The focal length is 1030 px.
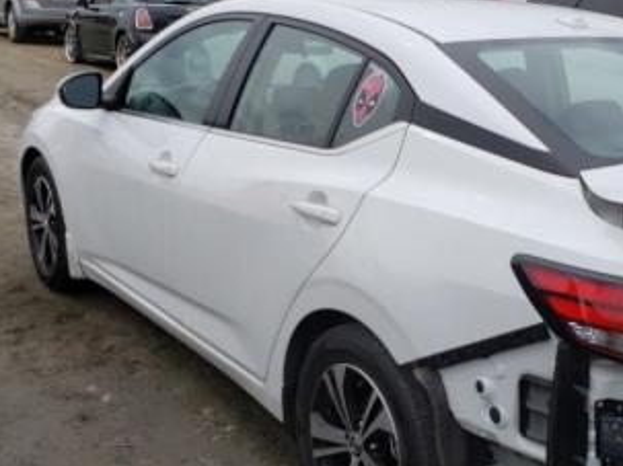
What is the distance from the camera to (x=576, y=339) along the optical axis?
7.53ft

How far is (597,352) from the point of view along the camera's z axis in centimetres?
228

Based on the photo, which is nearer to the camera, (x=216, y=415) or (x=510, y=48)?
(x=510, y=48)

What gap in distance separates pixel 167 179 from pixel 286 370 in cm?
107

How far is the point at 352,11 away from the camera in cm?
357

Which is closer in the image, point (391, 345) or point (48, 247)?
point (391, 345)

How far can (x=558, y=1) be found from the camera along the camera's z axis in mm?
7904

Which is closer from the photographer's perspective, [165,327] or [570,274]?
[570,274]

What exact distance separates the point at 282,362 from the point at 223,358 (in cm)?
47

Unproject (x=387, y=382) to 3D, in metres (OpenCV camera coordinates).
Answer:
(0.21, 0.42, 2.85)

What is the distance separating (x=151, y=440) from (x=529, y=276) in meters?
2.12

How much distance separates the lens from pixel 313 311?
318cm

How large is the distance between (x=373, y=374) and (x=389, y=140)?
70cm

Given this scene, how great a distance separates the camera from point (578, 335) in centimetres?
229

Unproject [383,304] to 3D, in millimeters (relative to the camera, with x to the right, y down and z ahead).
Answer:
(200, 199, 2837)

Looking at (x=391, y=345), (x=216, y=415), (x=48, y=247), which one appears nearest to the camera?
(x=391, y=345)

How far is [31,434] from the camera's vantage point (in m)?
4.10

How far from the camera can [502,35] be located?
11.0 feet

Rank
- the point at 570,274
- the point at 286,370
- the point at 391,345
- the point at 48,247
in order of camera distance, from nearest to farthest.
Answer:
the point at 570,274
the point at 391,345
the point at 286,370
the point at 48,247

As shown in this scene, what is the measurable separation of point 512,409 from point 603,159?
711mm

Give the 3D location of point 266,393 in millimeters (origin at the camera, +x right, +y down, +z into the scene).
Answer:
(-154, 553, 3556)

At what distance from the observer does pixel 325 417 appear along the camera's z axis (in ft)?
10.7

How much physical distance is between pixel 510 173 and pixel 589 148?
24cm
